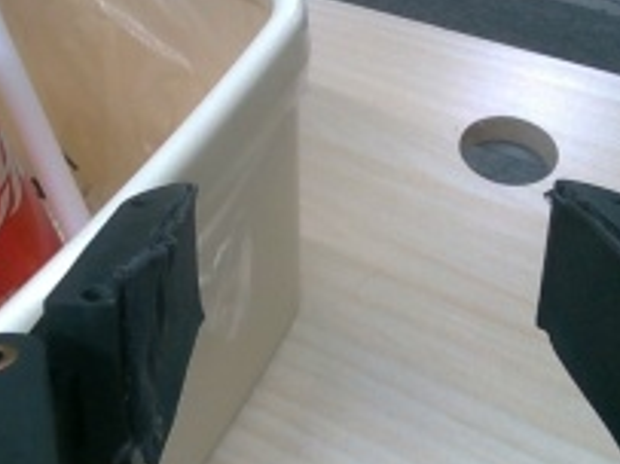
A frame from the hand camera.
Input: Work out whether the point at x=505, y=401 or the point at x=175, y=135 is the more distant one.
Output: the point at x=505, y=401
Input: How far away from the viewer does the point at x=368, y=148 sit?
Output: 345 millimetres
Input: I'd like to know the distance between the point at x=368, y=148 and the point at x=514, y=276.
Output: 100 millimetres
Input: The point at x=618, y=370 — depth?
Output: 81 millimetres
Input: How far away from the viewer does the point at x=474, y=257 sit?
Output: 302 millimetres
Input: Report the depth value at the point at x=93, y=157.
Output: 312 millimetres
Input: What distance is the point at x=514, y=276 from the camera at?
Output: 295 millimetres
